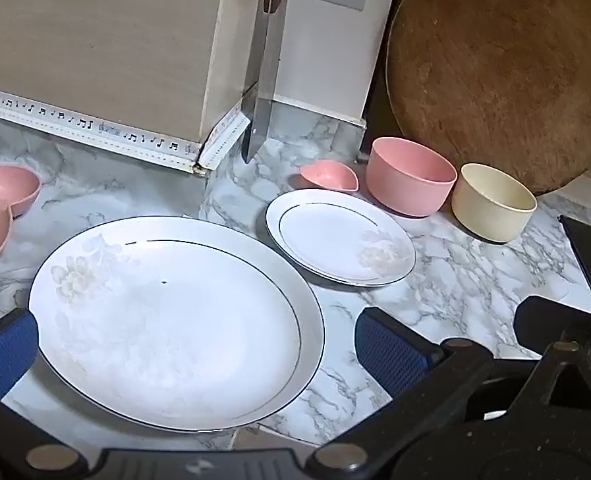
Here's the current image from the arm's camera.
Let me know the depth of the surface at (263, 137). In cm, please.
64.4 cm
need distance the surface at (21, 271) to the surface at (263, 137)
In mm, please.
380 mm
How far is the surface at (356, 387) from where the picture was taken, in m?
0.355 m
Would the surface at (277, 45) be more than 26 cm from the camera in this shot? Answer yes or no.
yes
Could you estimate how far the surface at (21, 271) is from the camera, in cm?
34.8 cm
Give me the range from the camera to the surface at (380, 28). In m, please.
0.578 m
